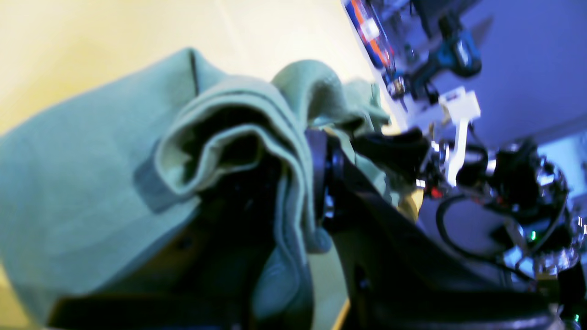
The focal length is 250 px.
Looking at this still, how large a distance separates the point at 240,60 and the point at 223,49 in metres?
0.017

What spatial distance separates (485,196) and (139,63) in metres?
0.372

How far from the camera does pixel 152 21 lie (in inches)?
6.11

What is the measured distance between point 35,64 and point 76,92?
17 millimetres

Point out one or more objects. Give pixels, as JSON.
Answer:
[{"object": "T-shirt", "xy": [69, 183]}]

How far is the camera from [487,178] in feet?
0.978

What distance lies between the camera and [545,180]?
0.924 ft

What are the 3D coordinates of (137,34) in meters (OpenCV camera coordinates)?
(-0.094, -0.078, 0.144)

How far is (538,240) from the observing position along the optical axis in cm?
29.2

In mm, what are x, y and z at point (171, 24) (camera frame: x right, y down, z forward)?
(-85, -96, 166)

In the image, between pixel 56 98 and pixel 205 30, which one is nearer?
pixel 56 98

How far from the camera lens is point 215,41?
195 millimetres

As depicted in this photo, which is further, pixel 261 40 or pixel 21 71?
pixel 261 40

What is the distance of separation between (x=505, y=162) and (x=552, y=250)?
0.400 feet

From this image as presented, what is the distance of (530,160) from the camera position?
283 mm

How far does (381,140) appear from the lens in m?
0.306

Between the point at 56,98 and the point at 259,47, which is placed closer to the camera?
the point at 56,98

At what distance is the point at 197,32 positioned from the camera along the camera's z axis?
0.183 metres
